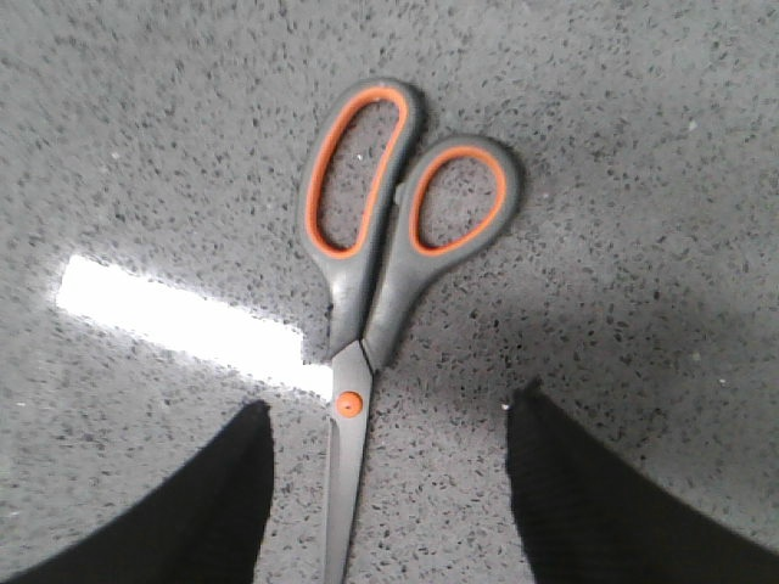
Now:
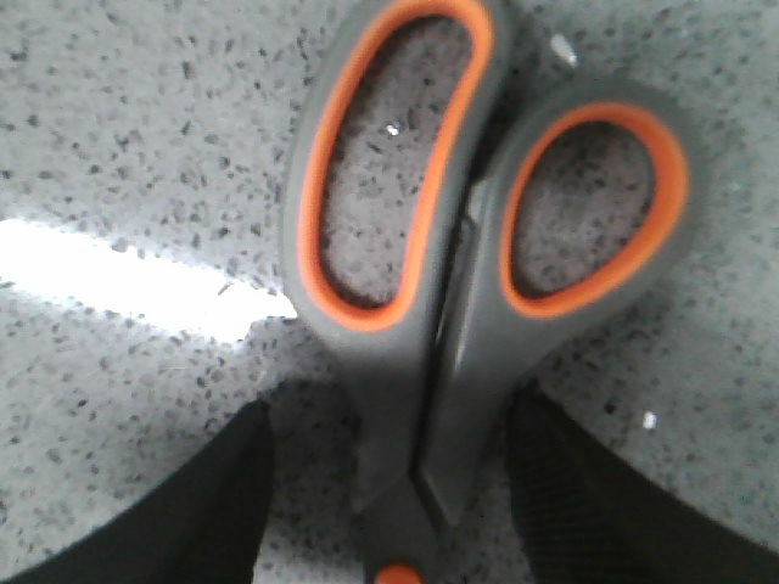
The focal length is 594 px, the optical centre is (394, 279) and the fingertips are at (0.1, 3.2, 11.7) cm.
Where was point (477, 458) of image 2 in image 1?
[395, 332]
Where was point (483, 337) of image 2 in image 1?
[400, 265]
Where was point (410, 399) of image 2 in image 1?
[360, 298]
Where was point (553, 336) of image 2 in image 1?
[437, 267]
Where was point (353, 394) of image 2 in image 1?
[330, 293]
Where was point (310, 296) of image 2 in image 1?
[310, 238]
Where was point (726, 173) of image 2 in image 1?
[540, 188]
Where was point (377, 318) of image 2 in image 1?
[345, 253]
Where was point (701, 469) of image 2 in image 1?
[525, 353]
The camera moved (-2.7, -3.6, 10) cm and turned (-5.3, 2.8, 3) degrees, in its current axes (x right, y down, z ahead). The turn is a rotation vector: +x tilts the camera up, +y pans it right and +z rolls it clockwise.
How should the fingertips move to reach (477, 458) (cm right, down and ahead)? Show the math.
In image 1: (395, 332)
Lens distortion: small
Without the rotation = (395, 332) rotated by (5.3, -2.8, -3) degrees = (367, 278)
Parallax in y = 278 - 458 = -180 px
Pixels from centre = 278 - 279 = -1 px
Depth = (focal length * move down - pixels from centre * move ahead) / parallax = (594 * (-3.6) - (-1) * 10) / (-180) = (-2138.4 - (-10)) / (-180) = -2128.4 / (-180) = 11.8 cm
Right of the camera = (x - centre x) * depth / focal length = (477 - 394) * 11.8 / 594 = 1.6 cm
Down from the camera = (y - centre y) * depth / focal length = (458 - 279) * 11.8 / 594 = 3.6 cm
From the fingertips = (right, down, depth) - fingertips = (1.6, 3.6, 11.8) - (0.1, 3.2, 11.7) = (1.5, 0.4, 0.1) cm
If I closed now, would that point be between the fingertips? yes
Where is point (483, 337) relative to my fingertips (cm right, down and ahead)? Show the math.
In image 1: (400, 265)
Lens distortion: small
Without the rotation = (400, 265) rotated by (5.3, -2.8, -3) degrees = (369, 210)
Parallax in y = 210 - 337 = -127 px
Pixels from centre = 210 - 279 = -69 px
Depth = (focal length * move down - pixels from centre * move ahead) / parallax = (594 * (-3.6) - (-69) * 10) / (-127) = (-2138.4 - (-690)) / (-127) = -1448.4 / (-127) = 11.4 cm
Right of the camera = (x - centre x) * depth / focal length = (483 - 394) * 11.4 / 594 = 1.7 cm
Down from the camera = (y - centre y) * depth / focal length = (337 - 279) * 11.4 / 594 = 1.1 cm
From the fingertips = (right, down, depth) - fingertips = (1.7, 1.1, 11.4) - (0.1, 3.2, 11.7) = (1.6, -2.1, -0.3) cm
If I closed now, would that point be between the fingertips? no
